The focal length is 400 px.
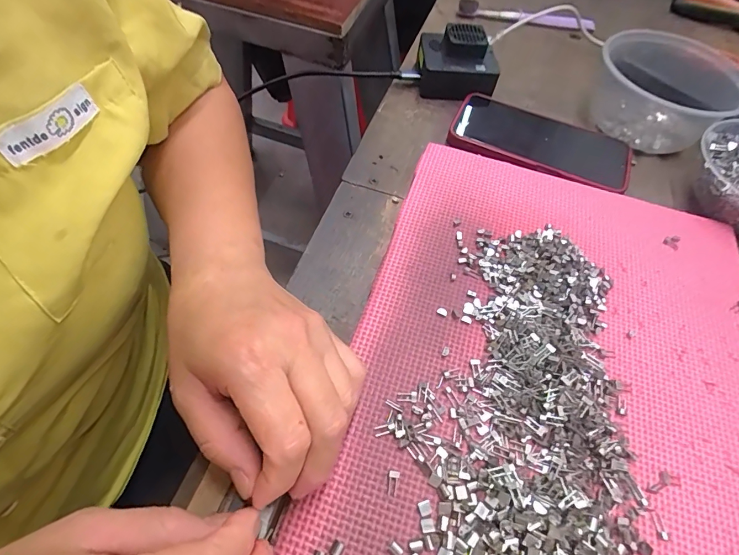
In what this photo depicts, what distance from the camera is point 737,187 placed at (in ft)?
1.084

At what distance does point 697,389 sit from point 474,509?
0.172 meters

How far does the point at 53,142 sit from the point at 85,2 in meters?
0.068

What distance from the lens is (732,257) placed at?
326 mm

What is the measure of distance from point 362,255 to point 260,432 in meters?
0.173

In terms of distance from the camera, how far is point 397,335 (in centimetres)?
26.3

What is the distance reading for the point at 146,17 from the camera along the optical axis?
0.773ft

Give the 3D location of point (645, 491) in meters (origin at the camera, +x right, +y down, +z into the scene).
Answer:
(0.154, 0.119, 0.224)

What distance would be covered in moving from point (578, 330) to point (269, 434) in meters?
0.211

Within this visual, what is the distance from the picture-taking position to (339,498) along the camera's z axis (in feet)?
0.692

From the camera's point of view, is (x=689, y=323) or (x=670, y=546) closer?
(x=670, y=546)

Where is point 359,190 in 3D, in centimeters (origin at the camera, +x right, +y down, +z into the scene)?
(-0.8, -7.5, 34.9)

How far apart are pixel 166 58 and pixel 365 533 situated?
0.291 m

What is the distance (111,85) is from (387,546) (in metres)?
0.273

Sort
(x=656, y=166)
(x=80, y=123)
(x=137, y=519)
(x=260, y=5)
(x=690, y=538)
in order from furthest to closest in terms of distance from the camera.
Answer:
1. (x=260, y=5)
2. (x=656, y=166)
3. (x=690, y=538)
4. (x=80, y=123)
5. (x=137, y=519)

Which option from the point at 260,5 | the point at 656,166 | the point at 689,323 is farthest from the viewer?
the point at 260,5

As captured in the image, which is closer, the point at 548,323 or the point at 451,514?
the point at 451,514

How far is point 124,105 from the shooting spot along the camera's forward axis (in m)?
0.208

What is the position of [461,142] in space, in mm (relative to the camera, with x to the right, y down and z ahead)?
(85, -125, 372)

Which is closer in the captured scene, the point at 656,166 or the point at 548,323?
the point at 548,323

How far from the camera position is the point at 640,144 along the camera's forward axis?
0.402 m

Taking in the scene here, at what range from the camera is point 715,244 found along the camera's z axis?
331 mm

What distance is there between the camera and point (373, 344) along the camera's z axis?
0.850 ft
